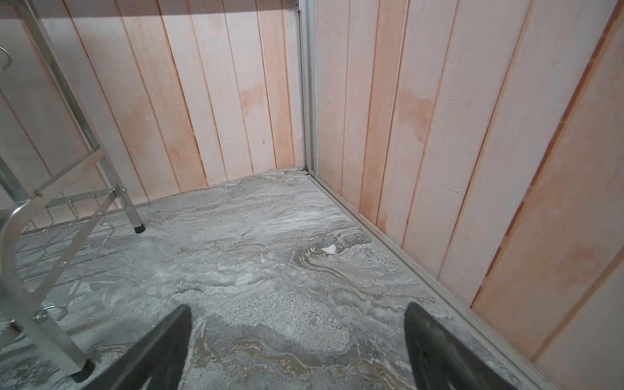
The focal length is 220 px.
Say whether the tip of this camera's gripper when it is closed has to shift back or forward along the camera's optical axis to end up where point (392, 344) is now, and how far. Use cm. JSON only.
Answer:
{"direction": "forward", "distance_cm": 12.3}

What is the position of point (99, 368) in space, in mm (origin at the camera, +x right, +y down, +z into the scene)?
(-200, 169, 221)

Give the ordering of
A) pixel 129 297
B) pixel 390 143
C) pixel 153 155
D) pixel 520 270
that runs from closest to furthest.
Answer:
pixel 520 270 → pixel 129 297 → pixel 390 143 → pixel 153 155

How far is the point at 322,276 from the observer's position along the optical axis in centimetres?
29.4

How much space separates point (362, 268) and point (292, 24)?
0.500 metres

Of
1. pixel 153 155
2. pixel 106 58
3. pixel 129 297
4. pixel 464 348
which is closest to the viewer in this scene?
pixel 464 348

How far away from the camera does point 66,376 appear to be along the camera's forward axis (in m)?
0.217

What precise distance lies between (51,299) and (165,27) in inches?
18.08

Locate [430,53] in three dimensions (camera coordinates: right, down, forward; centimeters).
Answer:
(16.6, -16.1, 27.0)

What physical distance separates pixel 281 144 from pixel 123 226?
0.389 metres

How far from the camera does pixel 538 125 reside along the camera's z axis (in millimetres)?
197

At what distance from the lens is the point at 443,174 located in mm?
290

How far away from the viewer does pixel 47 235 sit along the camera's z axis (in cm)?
42.1

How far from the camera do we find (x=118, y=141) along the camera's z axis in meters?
0.463

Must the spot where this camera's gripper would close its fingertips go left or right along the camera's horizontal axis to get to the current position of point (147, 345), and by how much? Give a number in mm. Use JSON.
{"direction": "left", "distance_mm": 43}

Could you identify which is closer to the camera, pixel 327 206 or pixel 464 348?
pixel 464 348

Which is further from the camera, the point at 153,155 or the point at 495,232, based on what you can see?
the point at 153,155

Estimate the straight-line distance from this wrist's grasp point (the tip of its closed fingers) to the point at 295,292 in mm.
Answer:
195

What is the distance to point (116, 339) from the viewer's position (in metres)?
0.244

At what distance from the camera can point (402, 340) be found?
220 mm

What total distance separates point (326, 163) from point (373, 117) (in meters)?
0.208

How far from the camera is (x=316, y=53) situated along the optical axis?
493 mm

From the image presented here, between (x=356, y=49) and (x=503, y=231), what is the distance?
0.334 meters

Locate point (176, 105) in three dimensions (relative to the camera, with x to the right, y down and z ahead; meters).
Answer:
(-0.263, -0.176, 0.478)

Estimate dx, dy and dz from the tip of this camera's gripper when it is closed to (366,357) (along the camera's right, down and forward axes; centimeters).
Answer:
(6.9, 10.0, 11.7)

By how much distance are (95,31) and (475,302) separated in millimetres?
722

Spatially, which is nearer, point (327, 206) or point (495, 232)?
point (495, 232)
